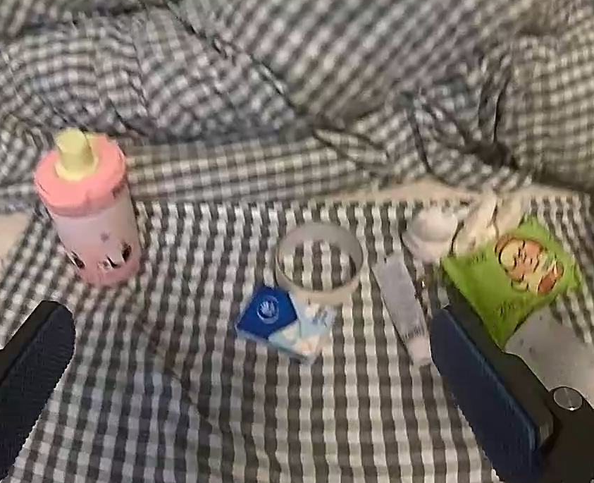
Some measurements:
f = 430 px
Measure how much further back the tape roll seen at (319, 264) is relative to the pink bottle seen at (90, 209).
A: 4.0 in B: 1.9 in
Answer:
A
Quick sanity check: the green wipes pack seen at (515, 275) more than 8.6 in out from the camera?
A: No B: Yes
Answer:
B
Where along the depth axis is the spot at (392, 206), counting from the camera?
A: 8.8 in B: 39.7 in C: 18.7 in D: 4.1 in
Answer:
C
The white tube seen at (402, 310) to the tape roll seen at (319, 264), how far?
A: 3.8 in B: 7.9 in C: 16.3 in D: 33.6 in
Answer:
A
please estimate depth for the white flat plate seen at (561, 356)
A: 13.0 in B: 8.3 in
Answer:
A
How far are the pink bottle seen at (90, 209) and the white flat plate seen at (561, 356) from each other?
A: 17.0 in B: 8.4 in C: 68.5 in D: 34.1 in
Answer:
A
What's the depth of the blue tissue pack seen at (284, 322) in this frame?
A: 27.7 in B: 52.8 in C: 14.5 in
Answer:
C
Give me the depth of the bunched checked duvet seen at (282, 67).
A: 9.7 in B: 14.6 in C: 6.5 in
Answer:
B
